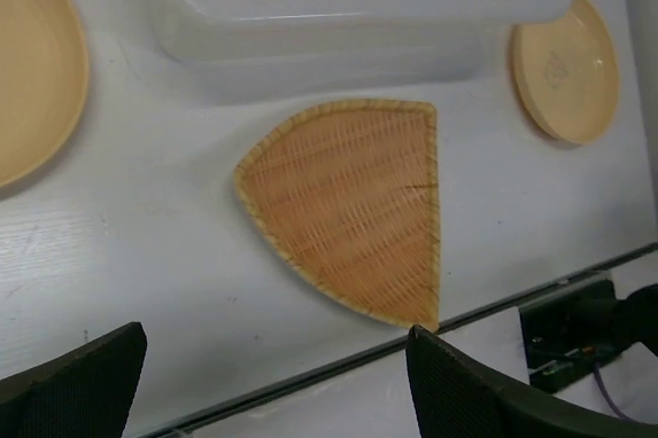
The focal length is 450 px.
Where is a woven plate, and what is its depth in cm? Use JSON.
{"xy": [338, 186], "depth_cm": 42.9}
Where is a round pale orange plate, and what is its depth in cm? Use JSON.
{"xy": [6, 62], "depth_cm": 31.4}
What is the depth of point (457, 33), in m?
0.510
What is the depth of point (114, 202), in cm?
34.6
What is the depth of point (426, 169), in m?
0.447
